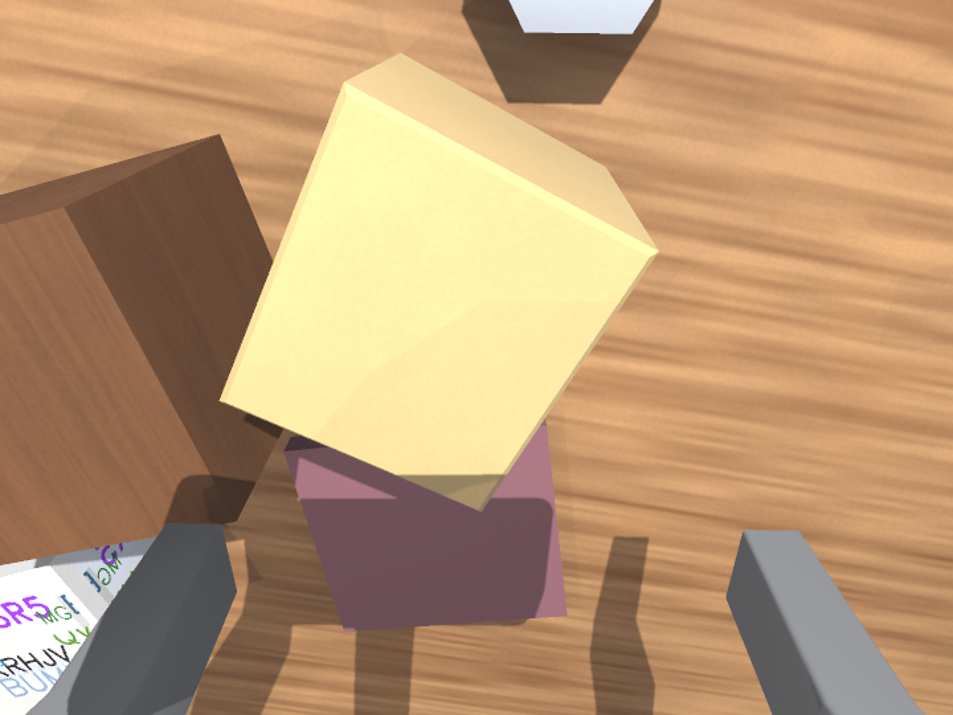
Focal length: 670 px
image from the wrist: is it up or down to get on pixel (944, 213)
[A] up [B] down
A
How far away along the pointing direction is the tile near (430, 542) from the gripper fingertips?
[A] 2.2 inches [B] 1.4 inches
A
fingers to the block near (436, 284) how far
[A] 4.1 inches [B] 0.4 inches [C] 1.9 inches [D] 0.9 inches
C
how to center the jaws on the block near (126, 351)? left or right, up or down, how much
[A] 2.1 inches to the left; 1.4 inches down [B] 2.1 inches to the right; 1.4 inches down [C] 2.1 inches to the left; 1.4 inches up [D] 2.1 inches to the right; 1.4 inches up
C
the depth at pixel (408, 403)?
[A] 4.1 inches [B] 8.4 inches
A
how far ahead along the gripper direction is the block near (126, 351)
0.3 inches
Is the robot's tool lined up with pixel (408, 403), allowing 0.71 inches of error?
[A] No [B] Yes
A
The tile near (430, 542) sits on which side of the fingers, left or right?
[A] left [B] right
A
